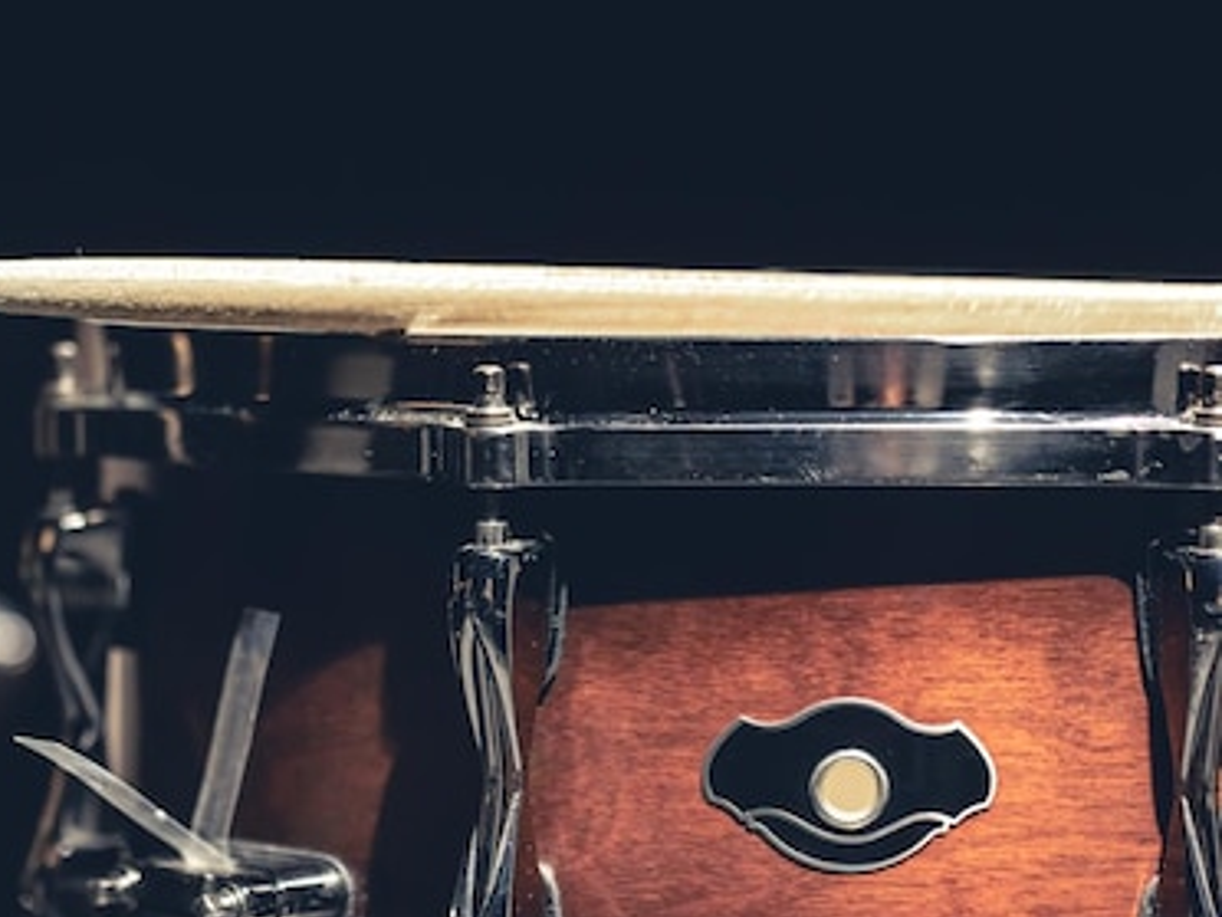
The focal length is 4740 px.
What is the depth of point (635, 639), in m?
0.90
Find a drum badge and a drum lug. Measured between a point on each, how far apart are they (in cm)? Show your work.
Drum badge: at (849, 783), depth ≈ 88.7 cm
Drum lug: at (497, 797), depth ≈ 89.1 cm
Gap across the image ≈ 6.6 cm
Depth gap = 89.1 - 88.7 = 0.4 cm
Distance = √(gap across the image² + depth gap²) = √(6.6² + 0.4²) = 6.6 cm
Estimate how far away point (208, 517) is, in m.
0.95
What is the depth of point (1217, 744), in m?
0.88
